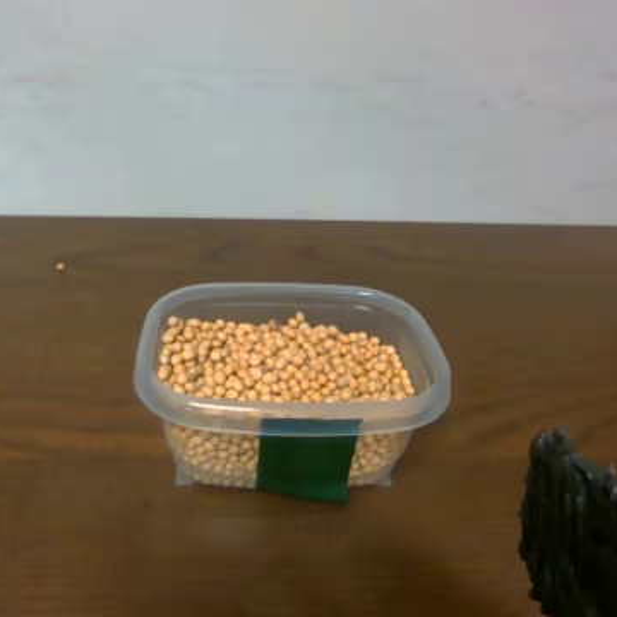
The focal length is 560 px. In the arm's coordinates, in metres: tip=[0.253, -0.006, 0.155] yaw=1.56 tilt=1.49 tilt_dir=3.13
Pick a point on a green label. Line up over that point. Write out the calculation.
Green label: at (302, 461)
Spot straight below the gripper: below the image
Offset right in the image ≈ 0.034 m
Offset up in the image ≈ 0.134 m
Image right, in the arm's axes = (cos(yaw), sin(yaw)) = (cos(1.56), sin(1.56)) = (0.011, 1.000)
Image up, in the arm's axes = (-sin(yaw), cos(yaw)) = (-1.000, 0.011)
Move = offset right × image right + offset up × image up = 0.034 × (0.011, 1.000) + 0.134 × (-1.000, 0.011) = (-0.134, 0.035) m
Target = tip + move = (0.253, -0.006) + (-0.134, 0.035) = (0.119, 0.029) m
Distance to move = √((-0.134)² + 0.035²) = 0.138 m
Lined up before moving (within 0.02 m)? 0.138 ≥ 0.02, so no
